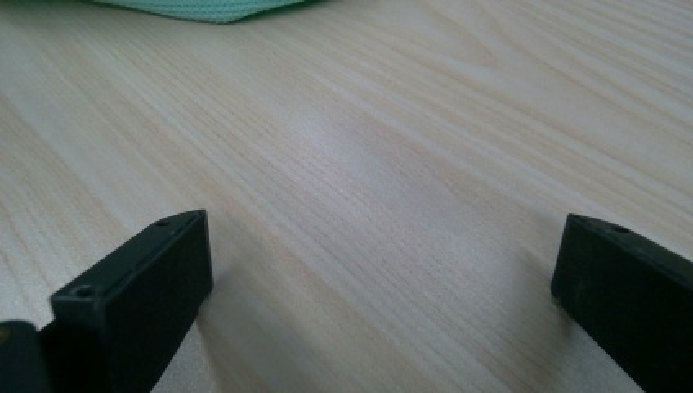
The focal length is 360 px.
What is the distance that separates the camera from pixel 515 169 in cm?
11.4

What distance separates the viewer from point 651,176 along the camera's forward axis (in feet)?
0.37

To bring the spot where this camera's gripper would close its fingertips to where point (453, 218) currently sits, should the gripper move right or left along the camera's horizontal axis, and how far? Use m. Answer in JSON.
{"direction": "right", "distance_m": 0.023}

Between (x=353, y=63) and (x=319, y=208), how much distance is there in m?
0.06

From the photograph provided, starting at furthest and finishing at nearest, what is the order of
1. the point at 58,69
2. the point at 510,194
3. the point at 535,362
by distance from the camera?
the point at 58,69 > the point at 510,194 > the point at 535,362

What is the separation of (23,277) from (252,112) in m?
0.08

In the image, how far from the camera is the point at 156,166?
11.5 centimetres

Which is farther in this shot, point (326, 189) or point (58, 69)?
point (58, 69)

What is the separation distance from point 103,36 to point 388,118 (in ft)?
0.40

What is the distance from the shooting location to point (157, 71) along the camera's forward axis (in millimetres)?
134

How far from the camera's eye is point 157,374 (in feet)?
0.20

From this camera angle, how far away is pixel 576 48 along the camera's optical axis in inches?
5.50

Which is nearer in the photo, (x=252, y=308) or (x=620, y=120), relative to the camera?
(x=252, y=308)

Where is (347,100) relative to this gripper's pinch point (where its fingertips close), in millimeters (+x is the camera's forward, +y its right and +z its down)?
(15, -8, -41)

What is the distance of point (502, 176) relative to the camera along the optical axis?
0.11 meters

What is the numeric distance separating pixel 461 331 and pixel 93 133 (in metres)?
0.13

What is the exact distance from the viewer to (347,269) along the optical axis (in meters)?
0.10

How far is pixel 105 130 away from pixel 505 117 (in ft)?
0.46

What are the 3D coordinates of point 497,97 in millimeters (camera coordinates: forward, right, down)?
(128, 55, -36)

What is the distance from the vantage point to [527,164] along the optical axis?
0.12m

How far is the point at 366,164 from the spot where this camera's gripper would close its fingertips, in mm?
17

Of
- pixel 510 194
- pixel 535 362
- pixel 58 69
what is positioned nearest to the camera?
pixel 535 362

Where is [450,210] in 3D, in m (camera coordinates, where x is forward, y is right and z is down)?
(0.108, 0.032, 0.004)

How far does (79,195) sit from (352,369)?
0.321 ft

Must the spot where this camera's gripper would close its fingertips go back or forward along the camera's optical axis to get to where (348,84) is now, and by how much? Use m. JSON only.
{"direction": "forward", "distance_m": 0.018}

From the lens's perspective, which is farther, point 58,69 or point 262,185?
point 58,69

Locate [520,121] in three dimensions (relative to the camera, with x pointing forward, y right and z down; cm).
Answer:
(12.3, 6.1, -2.6)
